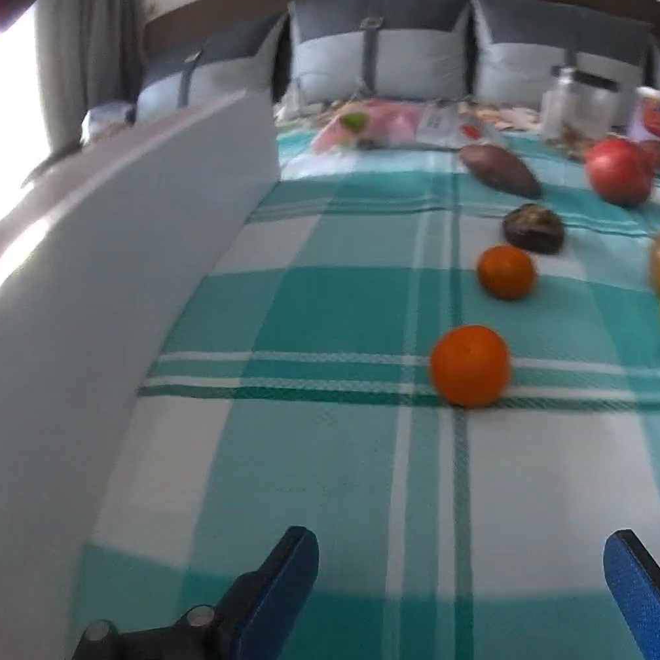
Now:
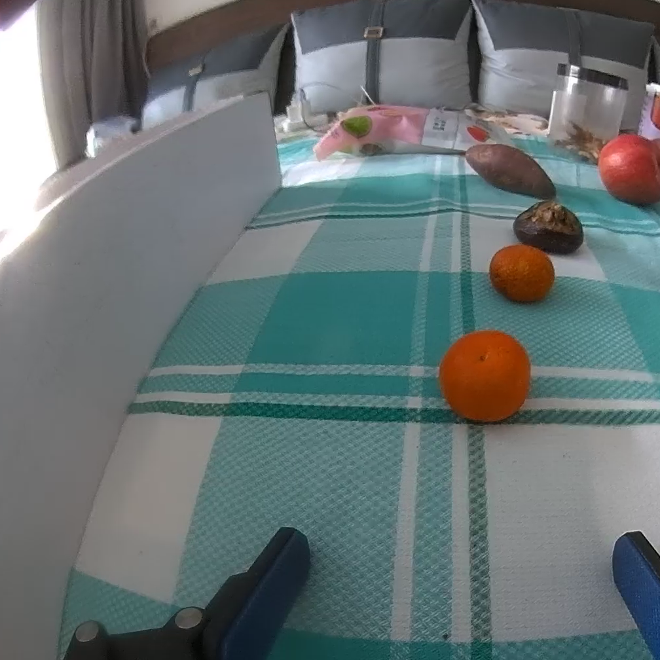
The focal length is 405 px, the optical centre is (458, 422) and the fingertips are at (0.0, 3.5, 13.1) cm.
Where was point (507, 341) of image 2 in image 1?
[491, 335]
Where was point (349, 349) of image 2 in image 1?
[347, 339]
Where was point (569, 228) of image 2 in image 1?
[552, 230]
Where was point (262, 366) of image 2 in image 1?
[267, 353]
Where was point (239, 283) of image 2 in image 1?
[242, 275]
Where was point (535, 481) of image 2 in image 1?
[513, 462]
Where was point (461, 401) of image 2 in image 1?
[448, 389]
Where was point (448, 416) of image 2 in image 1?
[437, 402]
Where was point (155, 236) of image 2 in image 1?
[164, 231]
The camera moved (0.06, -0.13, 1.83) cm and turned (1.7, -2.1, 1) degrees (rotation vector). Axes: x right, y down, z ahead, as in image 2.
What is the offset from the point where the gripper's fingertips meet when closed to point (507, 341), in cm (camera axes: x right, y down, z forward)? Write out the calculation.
Same point in image 1: (491, 335)
Lens distortion: small
Without the rotation = (491, 335) rotated by (-1.7, 2.1, -1) degrees = (504, 347)
Parallax in y = 347 - 341 = 6 px, too small to triangulate
Depth ~ 13.7 cm
Right of the camera = (x - centre x) * depth / focal length = (507 - 458) * 13.7 / 405 = 1.7 cm
Down from the camera = (y - centre y) * depth / focal length = (341 - 422) * 13.7 / 405 = -2.7 cm
Offset = (right, down, depth) - fingertips = (1.7, -2.7, 13.7) - (0.0, 3.5, 13.1) = (1.7, -6.2, 0.6) cm
Between the fingers? no
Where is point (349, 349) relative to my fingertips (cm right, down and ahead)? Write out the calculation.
Same point in image 1: (347, 339)
Lens distortion: too large to triangulate
Depth ~ 16.9 cm
Right of the camera ~ -4.7 cm
Down from the camera ~ -3.2 cm
Offset = (right, down, depth) - fingertips = (-4.7, -3.2, 16.9) - (0.0, 3.5, 13.1) = (-4.7, -6.7, 3.8) cm
Between the fingers? no
